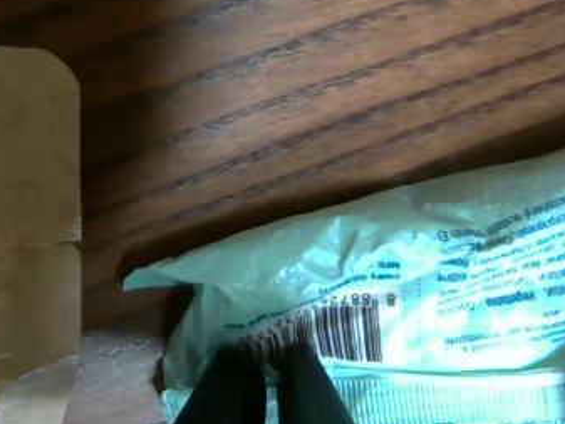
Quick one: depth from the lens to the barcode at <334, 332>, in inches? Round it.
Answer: around 4 inches
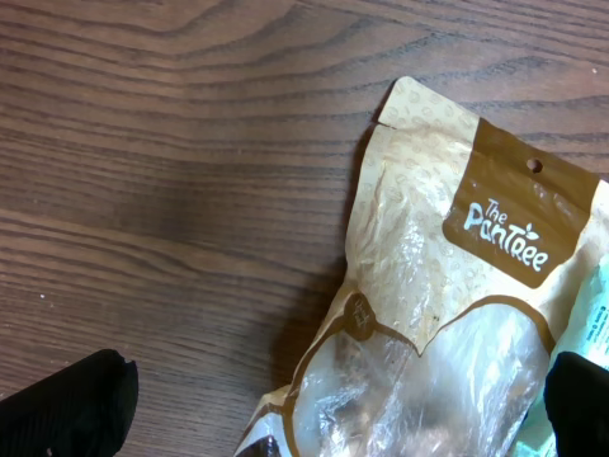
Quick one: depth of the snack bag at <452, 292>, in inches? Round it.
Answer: around 7 inches
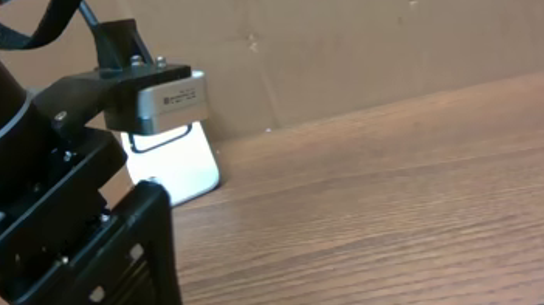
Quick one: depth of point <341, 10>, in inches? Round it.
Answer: around 23 inches
